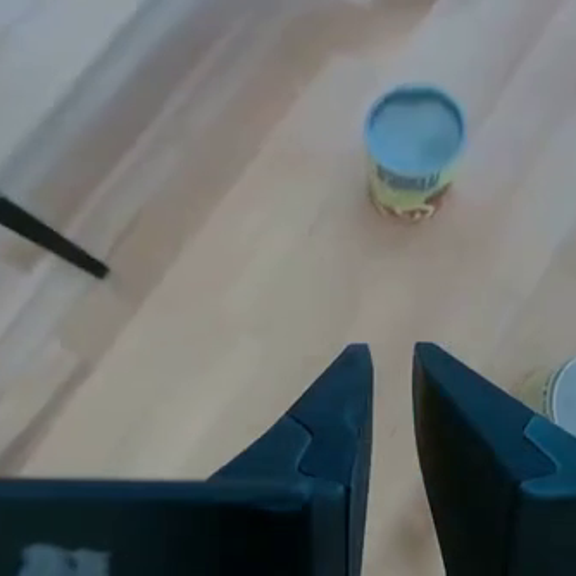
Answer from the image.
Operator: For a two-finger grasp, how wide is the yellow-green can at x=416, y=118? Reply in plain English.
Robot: 5.7 centimetres or so.
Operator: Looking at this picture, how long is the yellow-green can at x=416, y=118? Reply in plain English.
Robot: 9.4 centimetres.
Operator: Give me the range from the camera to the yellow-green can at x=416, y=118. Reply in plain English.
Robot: Depth: 35.8 centimetres.
